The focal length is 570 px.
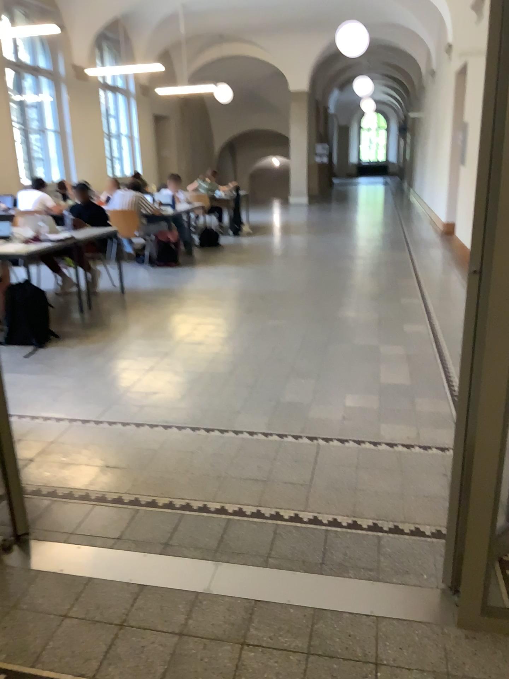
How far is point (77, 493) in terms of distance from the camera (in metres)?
2.55

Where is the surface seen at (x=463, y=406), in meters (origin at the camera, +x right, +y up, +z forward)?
(0.64, -0.22, 1.72)

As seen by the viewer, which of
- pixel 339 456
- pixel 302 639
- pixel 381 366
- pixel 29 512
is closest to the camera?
pixel 302 639

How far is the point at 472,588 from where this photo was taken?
1.74m

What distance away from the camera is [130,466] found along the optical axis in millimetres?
2785

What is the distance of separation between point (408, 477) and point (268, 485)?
0.65 m

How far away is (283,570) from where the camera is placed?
2.04 m

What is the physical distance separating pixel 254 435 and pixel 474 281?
1800 millimetres

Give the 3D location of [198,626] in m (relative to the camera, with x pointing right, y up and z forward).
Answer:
(-0.17, -0.94, 1.81)

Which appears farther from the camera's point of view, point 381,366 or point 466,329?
point 381,366

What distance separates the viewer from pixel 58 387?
3.77 metres

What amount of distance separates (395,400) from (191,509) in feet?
5.15

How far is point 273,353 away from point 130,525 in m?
2.15

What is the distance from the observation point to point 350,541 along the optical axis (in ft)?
7.19

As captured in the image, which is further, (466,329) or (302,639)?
(302,639)

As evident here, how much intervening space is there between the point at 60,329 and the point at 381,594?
3742mm

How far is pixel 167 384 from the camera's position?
12.4 feet

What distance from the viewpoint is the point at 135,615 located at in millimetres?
1847

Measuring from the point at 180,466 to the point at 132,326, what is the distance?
238 centimetres

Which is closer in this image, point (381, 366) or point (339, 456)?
point (339, 456)

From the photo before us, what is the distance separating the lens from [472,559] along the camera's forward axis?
5.66 feet

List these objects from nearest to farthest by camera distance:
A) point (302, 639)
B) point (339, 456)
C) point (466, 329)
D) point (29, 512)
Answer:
point (466, 329) → point (302, 639) → point (29, 512) → point (339, 456)

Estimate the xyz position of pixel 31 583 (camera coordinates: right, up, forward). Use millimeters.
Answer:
(-798, -905, 2035)
